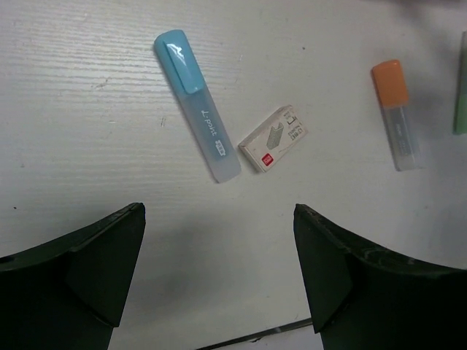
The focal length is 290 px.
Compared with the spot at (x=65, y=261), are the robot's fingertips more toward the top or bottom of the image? The robot's fingertips are nearer the top of the image than the spot at (x=65, y=261).
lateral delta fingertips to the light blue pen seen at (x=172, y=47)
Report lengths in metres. About 0.034 m to the left.
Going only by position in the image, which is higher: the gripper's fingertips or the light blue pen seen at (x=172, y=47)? The light blue pen seen at (x=172, y=47) is higher in the image.
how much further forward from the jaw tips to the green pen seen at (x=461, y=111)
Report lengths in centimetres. Close to 19.6 cm.
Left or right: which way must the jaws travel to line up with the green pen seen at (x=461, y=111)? I'm going with right.
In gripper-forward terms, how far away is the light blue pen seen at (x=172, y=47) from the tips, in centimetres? It's 11.4 cm.
